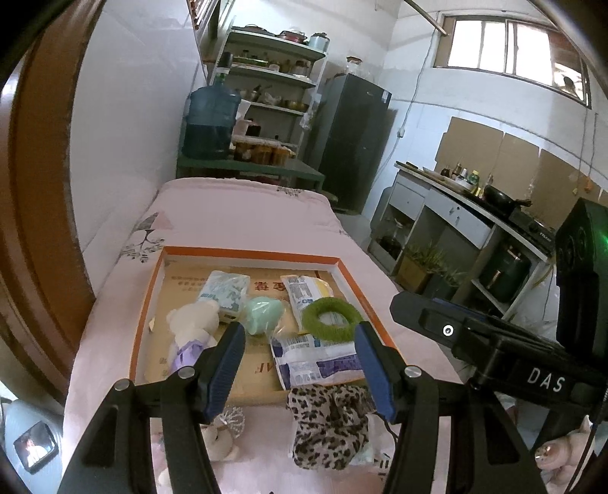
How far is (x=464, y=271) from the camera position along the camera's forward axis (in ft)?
3.781

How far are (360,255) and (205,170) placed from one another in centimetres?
95.3

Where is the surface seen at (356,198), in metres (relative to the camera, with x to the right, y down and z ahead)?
(0.627, -0.763, 2.539)

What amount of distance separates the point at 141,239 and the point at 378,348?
432mm

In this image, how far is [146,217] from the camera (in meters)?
0.429

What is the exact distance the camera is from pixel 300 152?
228.7 cm

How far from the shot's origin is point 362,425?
16.3 cm

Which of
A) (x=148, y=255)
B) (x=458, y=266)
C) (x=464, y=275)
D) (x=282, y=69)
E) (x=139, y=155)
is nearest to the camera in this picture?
(x=148, y=255)

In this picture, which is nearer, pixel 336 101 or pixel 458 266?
pixel 458 266

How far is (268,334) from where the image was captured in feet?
0.826

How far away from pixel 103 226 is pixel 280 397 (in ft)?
1.116

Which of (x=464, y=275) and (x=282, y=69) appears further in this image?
(x=282, y=69)

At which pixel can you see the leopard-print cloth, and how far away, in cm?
(329, 426), 15.2 cm

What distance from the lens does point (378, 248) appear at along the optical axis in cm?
174.1

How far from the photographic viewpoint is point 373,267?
0.500m

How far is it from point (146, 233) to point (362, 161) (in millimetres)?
2365

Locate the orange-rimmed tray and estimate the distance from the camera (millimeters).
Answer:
[243,253], 352 millimeters

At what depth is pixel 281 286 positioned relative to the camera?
1.158 feet

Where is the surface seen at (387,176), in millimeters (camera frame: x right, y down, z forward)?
(923, -950, 2257)
